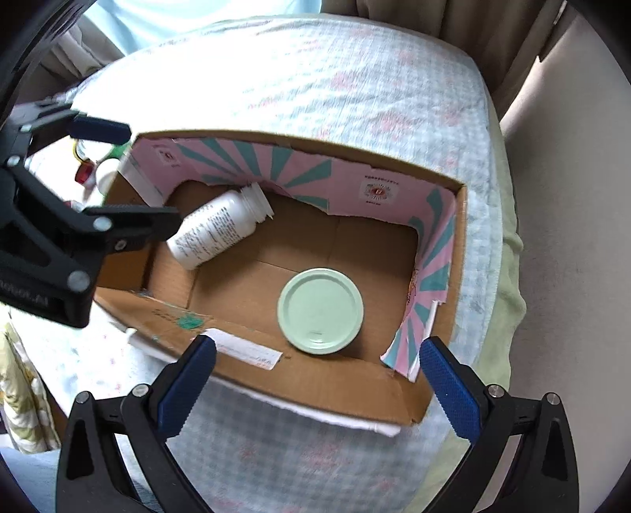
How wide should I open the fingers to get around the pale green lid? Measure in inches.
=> about 2.6 inches
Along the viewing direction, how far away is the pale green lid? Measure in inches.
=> about 6.8 inches
